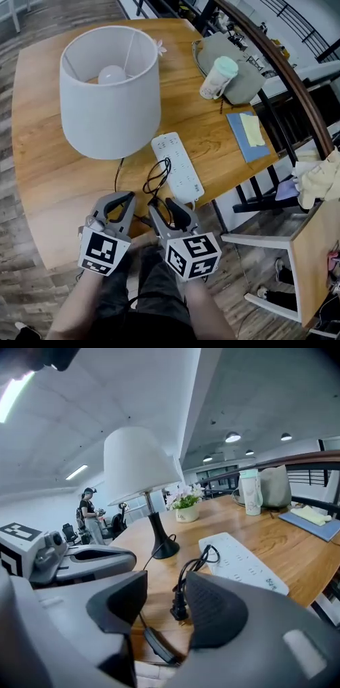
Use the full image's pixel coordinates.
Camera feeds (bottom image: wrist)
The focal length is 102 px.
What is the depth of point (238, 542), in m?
0.211
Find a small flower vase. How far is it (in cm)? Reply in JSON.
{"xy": [187, 510], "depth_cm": 51.7}
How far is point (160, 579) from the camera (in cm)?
22.3
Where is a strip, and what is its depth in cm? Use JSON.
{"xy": [241, 561], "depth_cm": 16.1}
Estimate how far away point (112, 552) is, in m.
0.138
